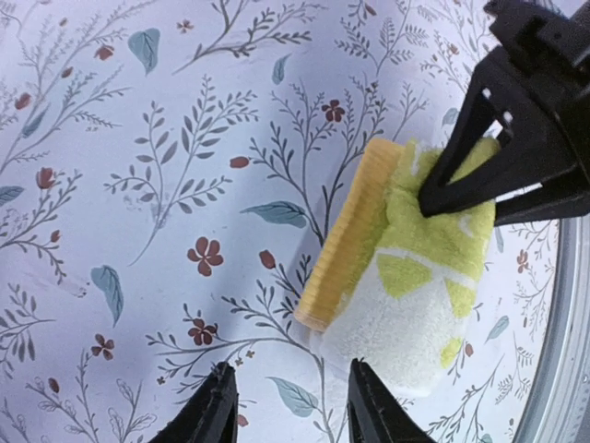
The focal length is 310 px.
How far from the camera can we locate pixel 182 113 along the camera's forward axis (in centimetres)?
14.7

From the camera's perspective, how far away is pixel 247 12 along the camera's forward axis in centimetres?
16.7

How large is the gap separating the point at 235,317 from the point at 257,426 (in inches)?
2.34

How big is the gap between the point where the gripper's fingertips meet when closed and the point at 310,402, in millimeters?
66

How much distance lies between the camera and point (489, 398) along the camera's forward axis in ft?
0.571

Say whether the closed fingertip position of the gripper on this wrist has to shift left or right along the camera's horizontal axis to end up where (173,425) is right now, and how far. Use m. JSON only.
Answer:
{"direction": "left", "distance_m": 0.027}

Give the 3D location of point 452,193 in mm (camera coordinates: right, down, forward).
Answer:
(71, -10, 127)

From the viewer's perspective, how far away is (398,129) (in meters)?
0.181

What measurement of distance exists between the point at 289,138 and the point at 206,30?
8.4 centimetres

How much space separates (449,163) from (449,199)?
1.8cm

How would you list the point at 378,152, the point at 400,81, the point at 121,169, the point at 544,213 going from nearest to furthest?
the point at 544,213 < the point at 121,169 < the point at 378,152 < the point at 400,81

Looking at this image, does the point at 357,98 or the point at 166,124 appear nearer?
the point at 166,124

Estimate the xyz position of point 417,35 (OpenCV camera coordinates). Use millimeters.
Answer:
(96, -140, 203)

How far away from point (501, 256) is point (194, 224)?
0.203 metres

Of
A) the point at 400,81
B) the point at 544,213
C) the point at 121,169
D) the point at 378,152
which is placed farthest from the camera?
the point at 400,81

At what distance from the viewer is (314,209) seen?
15.8cm

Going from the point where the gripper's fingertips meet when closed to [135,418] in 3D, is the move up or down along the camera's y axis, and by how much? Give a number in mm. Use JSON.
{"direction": "down", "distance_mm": 46}

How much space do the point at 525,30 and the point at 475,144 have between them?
62mm

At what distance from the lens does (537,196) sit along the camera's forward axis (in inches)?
4.33

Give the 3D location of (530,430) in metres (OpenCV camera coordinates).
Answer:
(0.220, 0.198, 0.186)

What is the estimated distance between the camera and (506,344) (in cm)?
18.4

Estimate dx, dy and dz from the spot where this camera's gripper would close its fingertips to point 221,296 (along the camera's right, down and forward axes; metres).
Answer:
(-0.033, -0.015, 0.046)

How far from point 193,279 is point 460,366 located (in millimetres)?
173

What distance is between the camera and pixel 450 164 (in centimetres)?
13.3

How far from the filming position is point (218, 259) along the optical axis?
142mm
